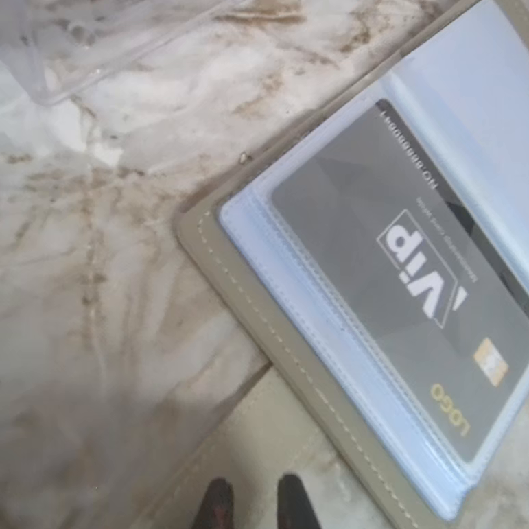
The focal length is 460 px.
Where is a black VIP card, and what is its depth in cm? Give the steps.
Position in the image: (374, 213)
Edges: (325, 145), (508, 397)
Apparent size = sqrt((508 - 325)^2 + (397 - 145)^2) = 311 px
Real size: about 8.7 cm
Distance = focal length * real size / apparent size = 460 * 8.7 / 311 = 12.9 cm
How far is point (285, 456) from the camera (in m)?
0.111
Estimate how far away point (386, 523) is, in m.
0.117
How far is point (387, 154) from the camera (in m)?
0.139
